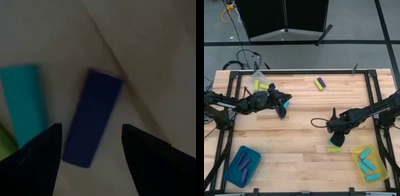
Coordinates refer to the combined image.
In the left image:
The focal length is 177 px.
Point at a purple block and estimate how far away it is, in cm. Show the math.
Pixel: (91, 115)
Edges: (74, 113), (106, 123)
Span in the image = sqrt((106 - 74)^2 + (123 - 113)^2) = 34 px
True span ≈ 2.4 cm
Depth = focal length * true span / span in the image = 177 * 2.4 / 34 = 12.5 cm
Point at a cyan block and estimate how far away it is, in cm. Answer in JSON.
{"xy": [23, 103], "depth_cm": 12.6}
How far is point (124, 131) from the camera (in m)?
0.10
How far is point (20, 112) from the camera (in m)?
0.13
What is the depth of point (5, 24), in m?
0.12
